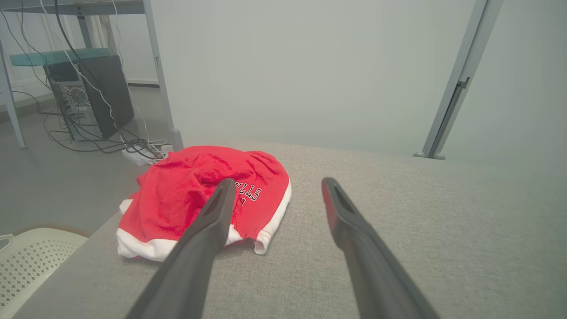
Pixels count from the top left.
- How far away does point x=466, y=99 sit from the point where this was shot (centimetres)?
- roughly 67.5 cm
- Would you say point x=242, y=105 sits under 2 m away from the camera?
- yes
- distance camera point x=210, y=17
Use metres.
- roughly 0.670 m
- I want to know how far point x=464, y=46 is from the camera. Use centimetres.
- roughly 60.4 cm
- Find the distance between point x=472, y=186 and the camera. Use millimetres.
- roughly 340 mm
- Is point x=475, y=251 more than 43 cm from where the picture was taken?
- no
